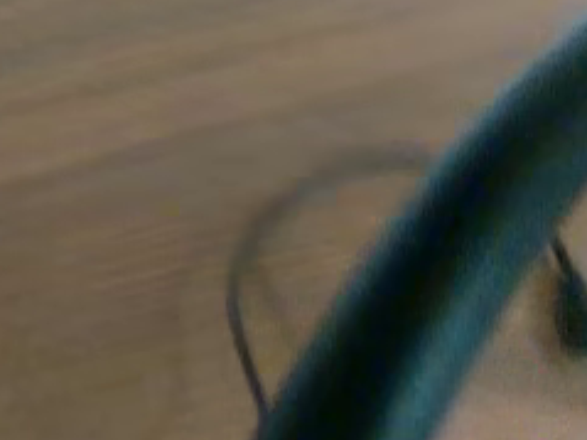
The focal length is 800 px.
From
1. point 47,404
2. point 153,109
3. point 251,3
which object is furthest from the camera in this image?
point 251,3

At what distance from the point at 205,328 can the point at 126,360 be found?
44 mm

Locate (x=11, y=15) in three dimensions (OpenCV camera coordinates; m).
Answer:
(-0.180, -0.132, 0.494)

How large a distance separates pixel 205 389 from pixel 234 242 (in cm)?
8.3

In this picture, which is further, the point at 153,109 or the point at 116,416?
the point at 153,109

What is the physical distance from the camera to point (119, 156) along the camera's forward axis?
1.498ft

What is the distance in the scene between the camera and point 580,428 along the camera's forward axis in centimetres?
41.2

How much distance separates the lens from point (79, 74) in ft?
1.569

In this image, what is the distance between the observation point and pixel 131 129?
46.5 cm

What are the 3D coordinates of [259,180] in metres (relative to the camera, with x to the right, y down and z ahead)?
(-0.021, -0.022, 0.456)

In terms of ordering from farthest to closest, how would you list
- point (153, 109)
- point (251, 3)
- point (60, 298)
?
1. point (251, 3)
2. point (153, 109)
3. point (60, 298)

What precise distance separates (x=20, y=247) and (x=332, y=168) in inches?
7.05

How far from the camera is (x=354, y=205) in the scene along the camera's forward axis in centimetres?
45.4

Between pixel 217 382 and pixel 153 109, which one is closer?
pixel 217 382

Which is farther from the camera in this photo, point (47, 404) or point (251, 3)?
point (251, 3)

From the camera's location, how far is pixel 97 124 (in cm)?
46.5

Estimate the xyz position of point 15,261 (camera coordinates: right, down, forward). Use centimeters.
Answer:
(-15.3, 2.3, 42.4)

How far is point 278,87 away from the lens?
483 mm

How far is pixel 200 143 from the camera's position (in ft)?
1.521

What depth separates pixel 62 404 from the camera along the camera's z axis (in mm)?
393

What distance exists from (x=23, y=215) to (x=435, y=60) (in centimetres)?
25.4

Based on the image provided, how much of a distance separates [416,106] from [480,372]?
6.06 inches

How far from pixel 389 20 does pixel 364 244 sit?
5.78 inches
